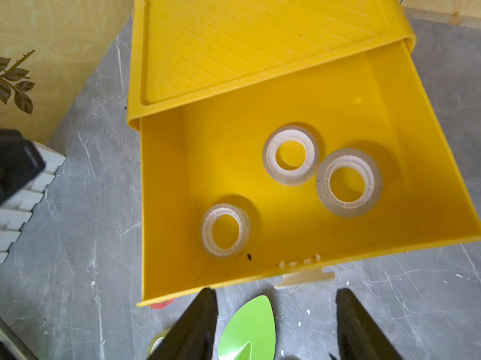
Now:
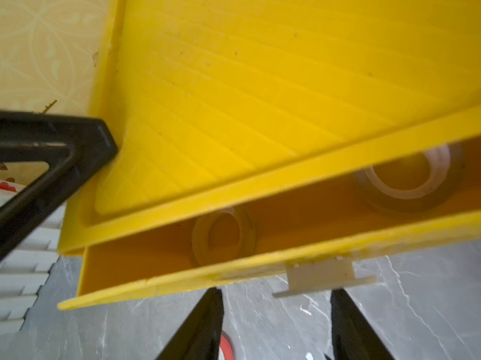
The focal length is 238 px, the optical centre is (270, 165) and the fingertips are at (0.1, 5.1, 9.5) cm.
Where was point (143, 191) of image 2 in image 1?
[178, 89]
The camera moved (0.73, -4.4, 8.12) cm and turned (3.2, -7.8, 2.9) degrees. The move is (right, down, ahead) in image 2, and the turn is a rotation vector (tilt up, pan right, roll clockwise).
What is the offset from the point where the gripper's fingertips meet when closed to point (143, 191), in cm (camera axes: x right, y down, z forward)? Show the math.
In image 1: (178, 89)
Lens distortion: small, but non-square pixels can throw off triangulation
Estimated depth ≈ 8.7 cm
Right of the camera = (x − centre x) × depth / focal length = (143 − 270) × 8.7 / 238 = -4.6 cm
Down from the camera = (y − centre y) × depth / focal length = (191 − 165) × 8.7 / 238 = 1.0 cm
From the fingertips = (right, down, depth) − fingertips = (-4.6, 1.0, 8.7) − (0.1, 5.1, 9.5) = (-4.7, -4.1, -0.8) cm
Is that point where the fingertips would close? no
